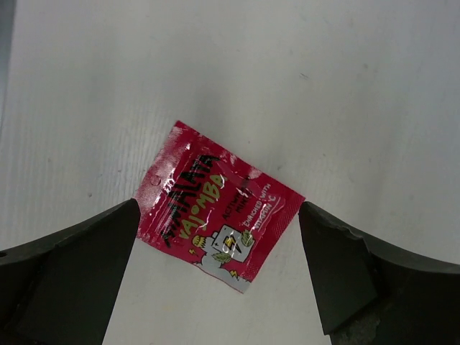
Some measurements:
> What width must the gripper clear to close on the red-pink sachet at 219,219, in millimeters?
106
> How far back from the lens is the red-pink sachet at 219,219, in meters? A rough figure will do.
0.20
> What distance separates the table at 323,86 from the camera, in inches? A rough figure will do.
8
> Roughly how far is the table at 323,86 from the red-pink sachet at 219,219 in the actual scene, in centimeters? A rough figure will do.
12
